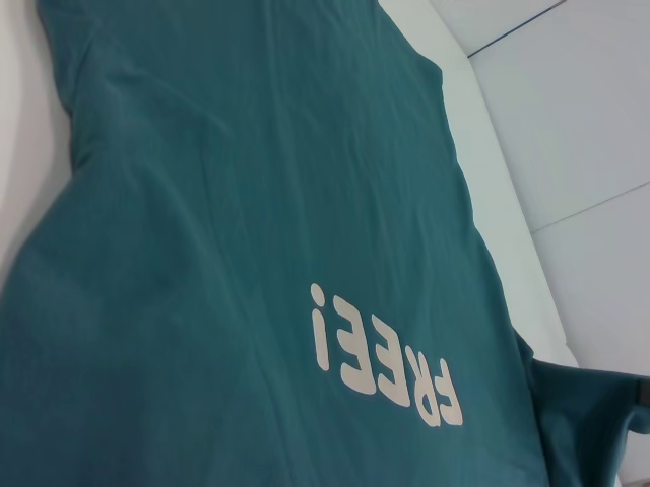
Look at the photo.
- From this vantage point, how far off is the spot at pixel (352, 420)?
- about 0.309 metres
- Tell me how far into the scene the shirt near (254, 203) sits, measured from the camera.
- about 0.314 metres
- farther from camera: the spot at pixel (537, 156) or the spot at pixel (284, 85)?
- the spot at pixel (537, 156)
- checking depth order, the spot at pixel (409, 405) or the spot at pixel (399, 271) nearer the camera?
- the spot at pixel (409, 405)
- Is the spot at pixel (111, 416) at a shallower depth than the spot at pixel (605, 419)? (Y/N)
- Y
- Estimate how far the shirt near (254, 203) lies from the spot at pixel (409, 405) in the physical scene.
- about 0.156 metres
